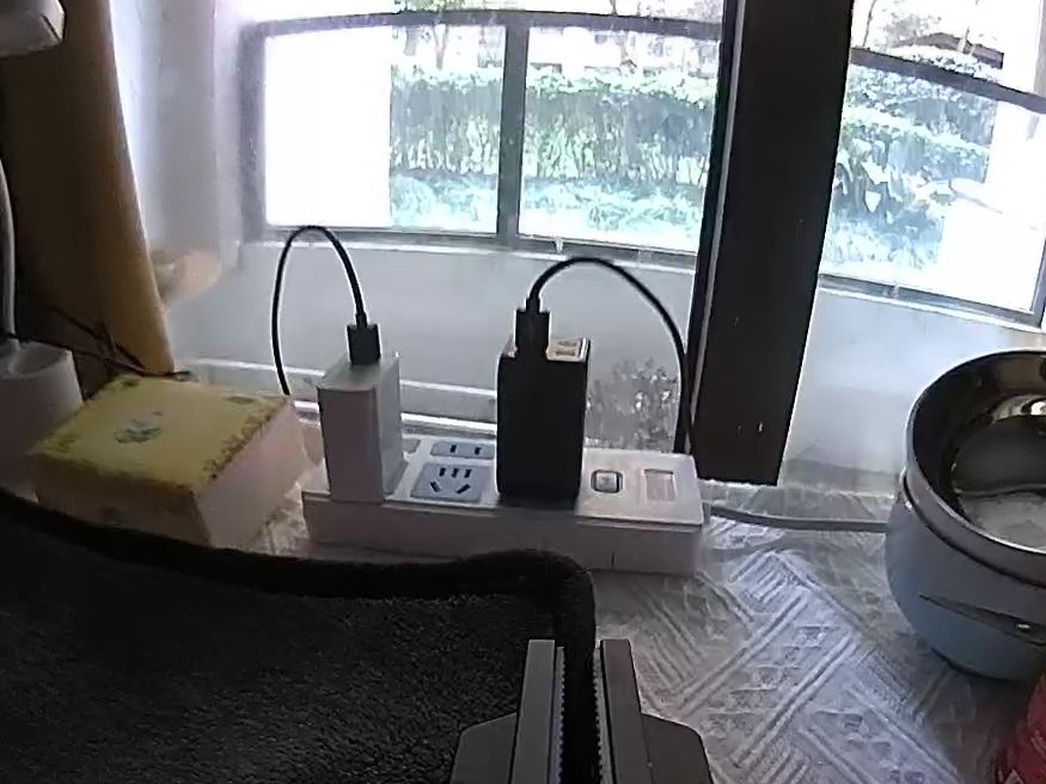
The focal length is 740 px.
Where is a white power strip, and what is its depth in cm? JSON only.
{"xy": [640, 501], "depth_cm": 34.7}
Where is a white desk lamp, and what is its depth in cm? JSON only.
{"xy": [8, 393], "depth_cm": 32.3}
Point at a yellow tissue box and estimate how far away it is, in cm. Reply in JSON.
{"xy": [175, 458], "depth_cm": 30.1}
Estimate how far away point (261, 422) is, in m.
0.334
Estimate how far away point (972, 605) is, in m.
0.233
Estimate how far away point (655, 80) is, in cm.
47.0
